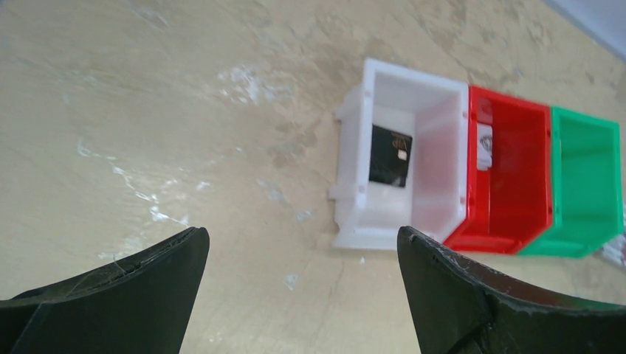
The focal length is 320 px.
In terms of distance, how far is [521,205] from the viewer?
367mm

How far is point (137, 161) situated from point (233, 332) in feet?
0.625

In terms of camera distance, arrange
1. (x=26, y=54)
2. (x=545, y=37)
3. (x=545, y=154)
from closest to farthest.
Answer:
(x=26, y=54) < (x=545, y=154) < (x=545, y=37)

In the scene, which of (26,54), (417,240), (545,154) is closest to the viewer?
(417,240)

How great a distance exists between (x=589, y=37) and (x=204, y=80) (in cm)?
61.8

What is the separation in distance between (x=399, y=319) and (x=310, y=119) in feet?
0.832

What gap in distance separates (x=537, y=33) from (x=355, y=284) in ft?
1.550

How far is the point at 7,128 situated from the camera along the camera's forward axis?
0.883 ft

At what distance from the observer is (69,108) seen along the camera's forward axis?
0.933 ft

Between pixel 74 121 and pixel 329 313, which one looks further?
pixel 329 313

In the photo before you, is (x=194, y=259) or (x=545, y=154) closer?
(x=194, y=259)

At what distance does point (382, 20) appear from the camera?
39.8 cm

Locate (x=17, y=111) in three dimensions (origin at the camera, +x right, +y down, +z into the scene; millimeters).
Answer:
(-260, -59, 272)

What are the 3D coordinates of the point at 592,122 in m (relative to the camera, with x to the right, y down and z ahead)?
(0.337, -0.070, 0.385)

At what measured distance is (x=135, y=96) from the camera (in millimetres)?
302

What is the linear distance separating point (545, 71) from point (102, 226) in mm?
617

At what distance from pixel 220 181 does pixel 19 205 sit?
165 mm

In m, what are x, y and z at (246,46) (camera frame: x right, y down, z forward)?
(-0.077, -0.144, 0.340)

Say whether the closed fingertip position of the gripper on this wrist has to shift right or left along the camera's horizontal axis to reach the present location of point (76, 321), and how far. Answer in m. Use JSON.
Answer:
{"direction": "left", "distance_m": 0.043}

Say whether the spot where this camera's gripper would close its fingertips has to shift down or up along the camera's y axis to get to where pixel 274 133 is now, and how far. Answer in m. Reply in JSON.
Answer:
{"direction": "up", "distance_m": 0.075}

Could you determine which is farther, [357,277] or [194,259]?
[357,277]

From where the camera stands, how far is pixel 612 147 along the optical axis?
1.279 ft

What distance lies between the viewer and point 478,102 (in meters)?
0.347

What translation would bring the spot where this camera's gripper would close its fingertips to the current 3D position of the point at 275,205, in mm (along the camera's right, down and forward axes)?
(-37, 2, 187)

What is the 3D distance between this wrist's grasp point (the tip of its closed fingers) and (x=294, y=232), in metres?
0.194

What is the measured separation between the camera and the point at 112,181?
0.290 metres

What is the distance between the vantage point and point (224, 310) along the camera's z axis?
0.311m
